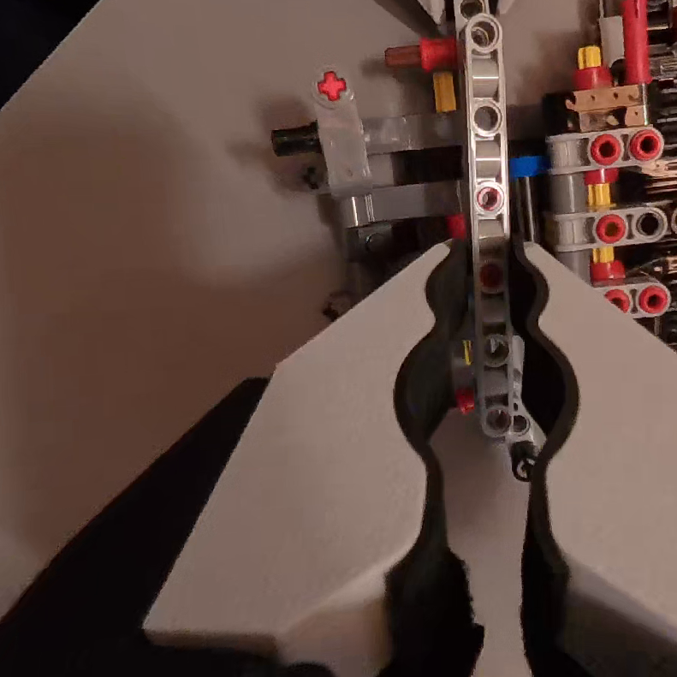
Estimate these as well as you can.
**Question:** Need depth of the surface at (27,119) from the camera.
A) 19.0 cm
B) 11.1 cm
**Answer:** A) 19.0 cm

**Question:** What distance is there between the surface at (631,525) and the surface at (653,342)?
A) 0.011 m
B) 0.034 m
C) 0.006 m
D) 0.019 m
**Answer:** B) 0.034 m

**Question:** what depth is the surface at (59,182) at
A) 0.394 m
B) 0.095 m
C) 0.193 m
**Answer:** C) 0.193 m

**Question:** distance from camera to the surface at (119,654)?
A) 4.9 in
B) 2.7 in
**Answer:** B) 2.7 in

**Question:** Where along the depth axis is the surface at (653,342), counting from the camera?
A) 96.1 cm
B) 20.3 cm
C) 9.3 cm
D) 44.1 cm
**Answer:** C) 9.3 cm

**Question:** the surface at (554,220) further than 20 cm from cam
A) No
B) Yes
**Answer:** A) No

